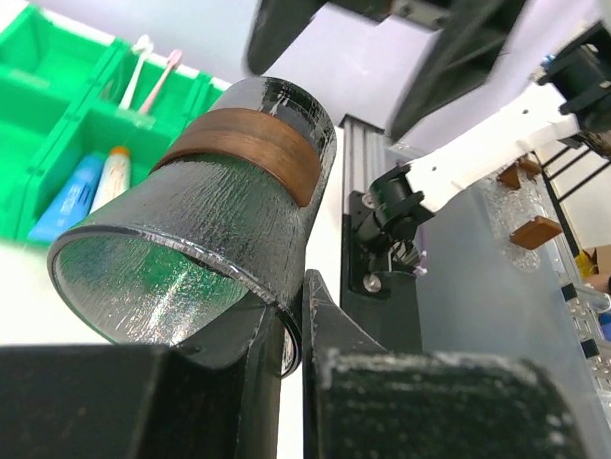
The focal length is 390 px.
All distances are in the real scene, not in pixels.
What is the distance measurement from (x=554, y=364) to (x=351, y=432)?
2.666 ft

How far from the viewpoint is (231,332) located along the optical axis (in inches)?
3.31

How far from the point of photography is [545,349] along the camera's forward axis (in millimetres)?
691

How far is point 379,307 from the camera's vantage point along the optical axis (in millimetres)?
588

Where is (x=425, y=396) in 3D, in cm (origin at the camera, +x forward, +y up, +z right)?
(3.1, -1.3, 0.9)

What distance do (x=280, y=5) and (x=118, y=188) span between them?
355 mm

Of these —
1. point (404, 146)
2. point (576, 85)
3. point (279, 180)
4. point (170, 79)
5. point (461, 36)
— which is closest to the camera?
point (279, 180)

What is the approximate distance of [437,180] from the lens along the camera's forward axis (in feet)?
1.659

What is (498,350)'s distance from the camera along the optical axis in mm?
644

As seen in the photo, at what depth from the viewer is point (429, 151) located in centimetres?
86.9

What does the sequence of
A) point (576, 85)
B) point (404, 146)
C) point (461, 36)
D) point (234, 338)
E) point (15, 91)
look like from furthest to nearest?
point (404, 146), point (15, 91), point (576, 85), point (461, 36), point (234, 338)

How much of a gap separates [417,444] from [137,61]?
68.0 centimetres

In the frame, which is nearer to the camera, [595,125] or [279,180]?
[279,180]

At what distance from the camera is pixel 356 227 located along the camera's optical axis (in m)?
0.635

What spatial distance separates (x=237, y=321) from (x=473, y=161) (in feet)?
1.520

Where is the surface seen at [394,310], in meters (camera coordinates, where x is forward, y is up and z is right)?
(0.598, -0.123, 0.135)

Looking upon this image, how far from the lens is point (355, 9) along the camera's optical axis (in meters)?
0.230

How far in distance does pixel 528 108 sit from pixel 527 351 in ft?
1.418

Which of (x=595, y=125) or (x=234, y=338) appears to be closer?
(x=234, y=338)

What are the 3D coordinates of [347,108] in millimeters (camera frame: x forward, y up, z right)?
(800, 246, 86)

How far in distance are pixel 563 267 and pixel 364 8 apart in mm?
850

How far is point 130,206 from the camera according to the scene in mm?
108

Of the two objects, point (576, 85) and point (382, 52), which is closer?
point (576, 85)
